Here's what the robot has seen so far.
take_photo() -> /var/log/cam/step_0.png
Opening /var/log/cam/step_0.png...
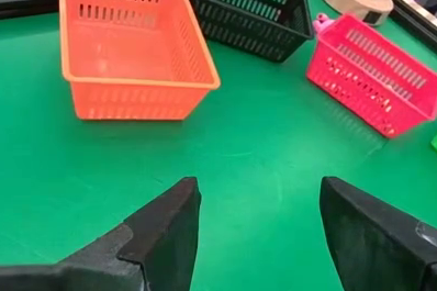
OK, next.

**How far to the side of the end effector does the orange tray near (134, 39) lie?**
Left by 4.2 inches.

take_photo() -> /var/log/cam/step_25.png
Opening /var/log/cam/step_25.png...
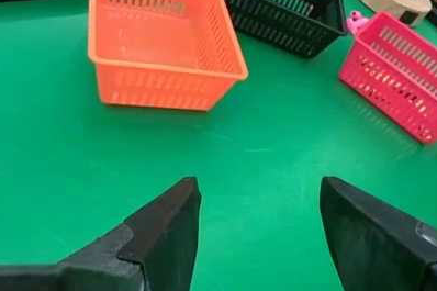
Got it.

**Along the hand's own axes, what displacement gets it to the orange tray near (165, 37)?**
Left by 2.8 inches, up by 0.9 inches, forward by 10.5 inches.

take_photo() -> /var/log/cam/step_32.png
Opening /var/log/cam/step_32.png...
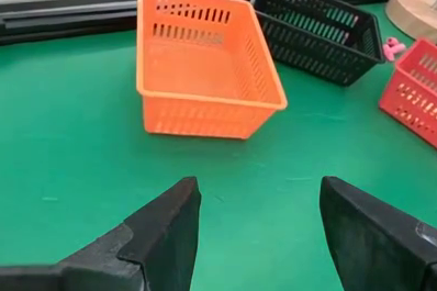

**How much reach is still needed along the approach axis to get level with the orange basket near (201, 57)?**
11.2 inches.

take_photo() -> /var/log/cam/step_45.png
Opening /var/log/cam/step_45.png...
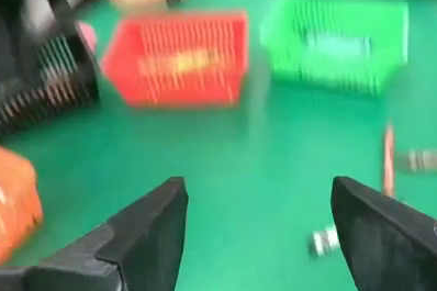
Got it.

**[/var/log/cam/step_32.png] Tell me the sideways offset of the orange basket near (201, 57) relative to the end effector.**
Left by 1.5 inches.

